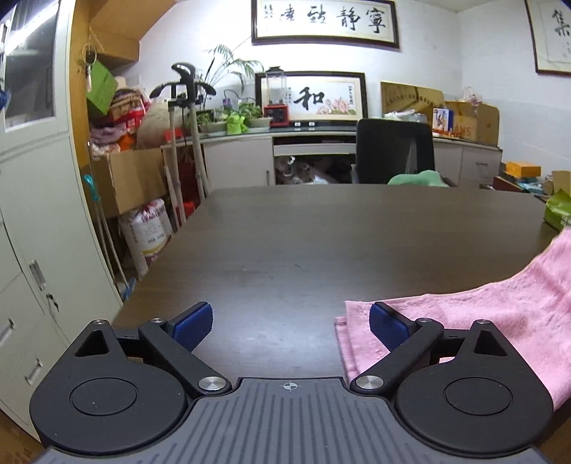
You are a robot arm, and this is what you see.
> Tell me how far into the scene the pink towel at 513,312 sits, measured from the camera. Measure in centimeters.
17.1 cm
> dist the pink towel at 513,312 to the surface at 384,197 in centimeters?
38.4 cm
> What's the depth of the surface at 179,204 in this frame in centimeters?
145.0 cm
> Depth estimate for the surface at 104,239, please. Measure in centimeters.
104.6 cm
> Who's farther from the camera here, the surface at 233,300 or the surface at 384,197?
the surface at 384,197
> Who's closer to the camera, the surface at 320,114 or the surface at 285,178?
the surface at 285,178
> From the viewpoint of this shot, is the surface at 489,227 under 90 cm away? Reply YES or NO.
YES
